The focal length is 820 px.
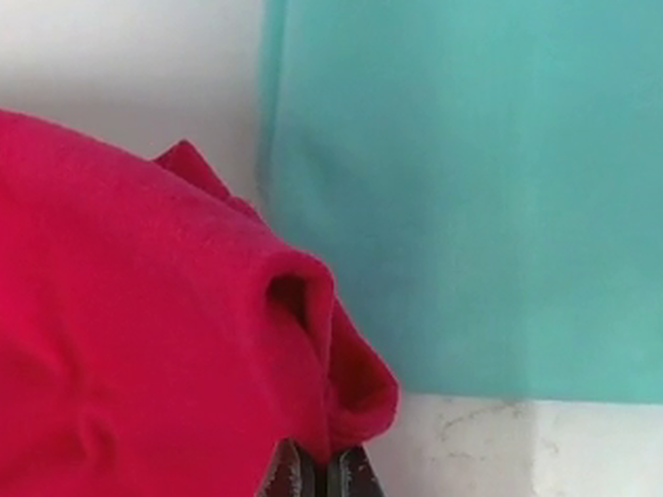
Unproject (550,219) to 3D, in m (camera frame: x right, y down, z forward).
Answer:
(0.064, -0.008, 0.241)

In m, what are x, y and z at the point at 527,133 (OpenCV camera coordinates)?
(0.057, -0.033, 0.242)

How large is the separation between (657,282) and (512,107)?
67 millimetres

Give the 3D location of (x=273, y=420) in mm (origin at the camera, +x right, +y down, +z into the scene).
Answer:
(-10, 31, 145)

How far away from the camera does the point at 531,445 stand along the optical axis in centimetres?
26.2

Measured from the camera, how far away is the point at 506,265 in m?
0.241

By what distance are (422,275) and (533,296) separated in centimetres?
3.4

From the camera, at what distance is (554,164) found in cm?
24.1

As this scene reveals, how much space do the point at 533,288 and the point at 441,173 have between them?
4.3cm

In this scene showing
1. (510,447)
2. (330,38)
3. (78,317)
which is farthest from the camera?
(510,447)

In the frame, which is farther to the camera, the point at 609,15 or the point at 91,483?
the point at 609,15

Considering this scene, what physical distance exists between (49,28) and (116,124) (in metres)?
0.035

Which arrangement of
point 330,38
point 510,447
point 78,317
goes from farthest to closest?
point 510,447
point 330,38
point 78,317

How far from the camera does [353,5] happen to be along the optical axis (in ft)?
0.788

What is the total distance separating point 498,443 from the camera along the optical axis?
0.262m

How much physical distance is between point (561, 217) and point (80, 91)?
0.493ft

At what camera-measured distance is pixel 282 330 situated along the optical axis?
13.8 cm

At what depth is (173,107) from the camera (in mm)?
260

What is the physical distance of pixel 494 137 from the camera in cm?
24.1

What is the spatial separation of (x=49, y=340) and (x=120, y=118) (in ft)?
0.252

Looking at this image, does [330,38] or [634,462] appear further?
[634,462]

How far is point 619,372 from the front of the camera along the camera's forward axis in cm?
25.2
